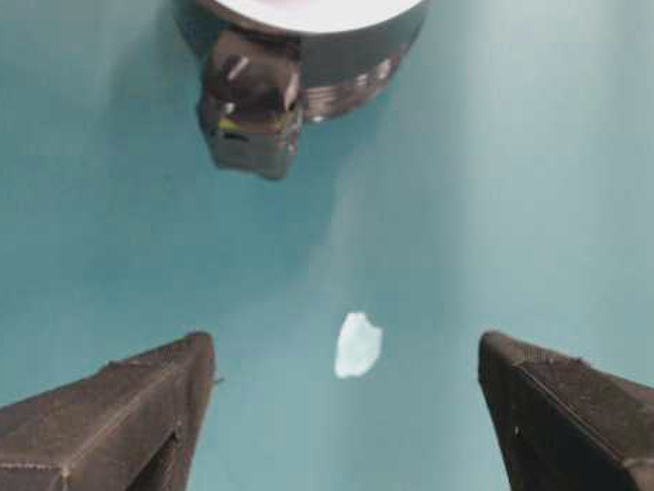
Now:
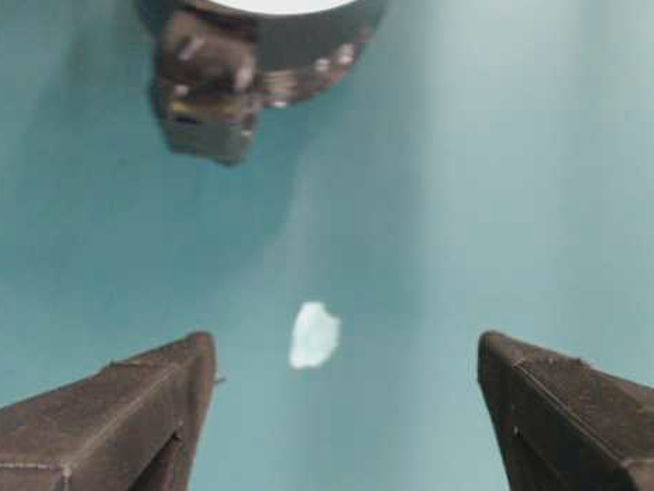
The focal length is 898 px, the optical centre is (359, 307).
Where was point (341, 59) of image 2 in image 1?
[380, 74]
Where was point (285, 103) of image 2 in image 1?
[326, 117]
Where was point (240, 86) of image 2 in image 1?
[286, 104]
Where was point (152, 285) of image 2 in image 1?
[199, 297]
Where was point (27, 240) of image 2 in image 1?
[79, 254]
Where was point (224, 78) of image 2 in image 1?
[270, 97]
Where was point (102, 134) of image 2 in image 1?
[149, 151]
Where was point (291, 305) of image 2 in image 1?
[335, 315]
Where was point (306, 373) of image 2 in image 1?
[349, 381]
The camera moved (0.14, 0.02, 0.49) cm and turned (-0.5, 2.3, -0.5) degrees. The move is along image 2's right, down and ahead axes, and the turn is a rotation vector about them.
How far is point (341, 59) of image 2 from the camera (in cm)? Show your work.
In image 1: (380, 74)
Lens distortion: small
With the camera's turn undone = (380, 74) rotated by (0.5, -2.3, 0.5) degrees = (346, 66)
Shift in y = 66 - 59 = 7 px, too small to triangulate
Depth ≈ 24.3 cm
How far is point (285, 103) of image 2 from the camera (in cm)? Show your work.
In image 1: (326, 117)
Lens distortion: small
With the camera's turn undone = (326, 117) rotated by (0.5, -2.3, 0.5) degrees = (291, 108)
Shift in x = 291 - 285 = 6 px, too small to triangulate
Depth ≈ 25.5 cm
